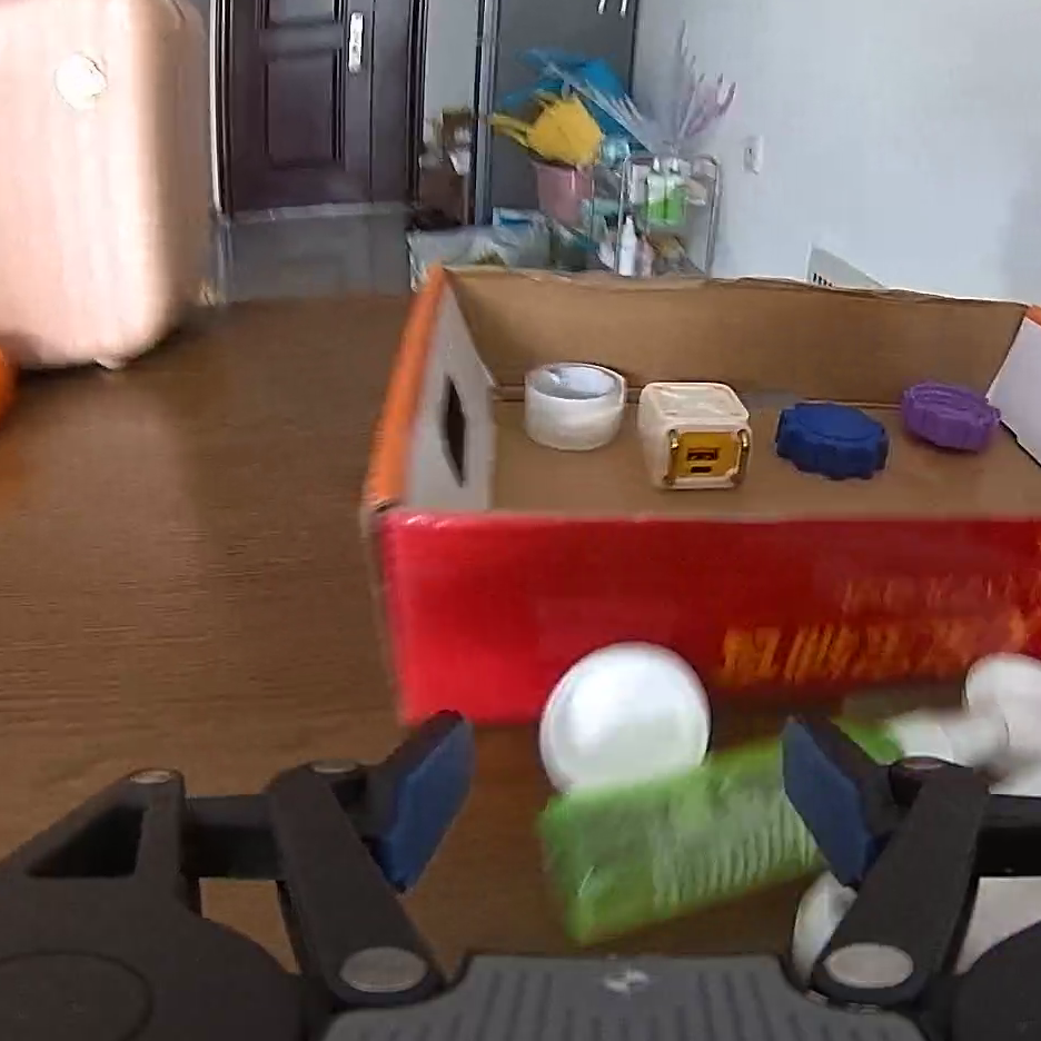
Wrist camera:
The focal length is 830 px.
Which side of the frame should the arm head for if it wants to touch the charger cube at pixel <694, 435>: left or right? -> right
Which half of the picture would contain the green spray bottle at pixel <692, 836>, right or left, after a flip that keeps the top and bottom edges where they are? -> left
If you cut the photo vertically between the purple cap at pixel <950, 417> and the charger cube at pixel <694, 435>, would the charger cube at pixel <694, 435> be on the left-hand piece? -> yes
If the aim is to nudge the blue cap at pixel <830, 438> so it ends up further from the tape roll at pixel <575, 405>, should the gripper contact the blue cap at pixel <830, 438> on its left or right side from the camera's perspective? -> left
If a text caption were centered exactly between the green spray bottle at pixel <692, 836> and the purple cap at pixel <950, 417>, on which side of the caption would the green spray bottle at pixel <692, 836> be: right or left? -> left
If an object sitting exactly at the photo's centre swapped places with the blue cap at pixel <830, 438>, which way would that object move, right or left? -> right
